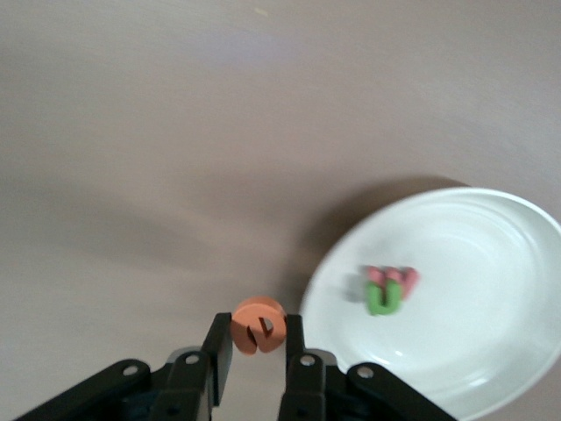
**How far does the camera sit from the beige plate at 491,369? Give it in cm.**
27.0 centimetres

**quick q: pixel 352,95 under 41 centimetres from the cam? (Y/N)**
Y

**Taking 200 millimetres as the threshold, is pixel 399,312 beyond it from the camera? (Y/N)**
Y

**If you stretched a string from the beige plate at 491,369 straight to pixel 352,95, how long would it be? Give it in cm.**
24.3 centimetres

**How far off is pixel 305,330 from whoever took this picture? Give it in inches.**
9.3 inches

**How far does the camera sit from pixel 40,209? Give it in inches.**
8.6 inches

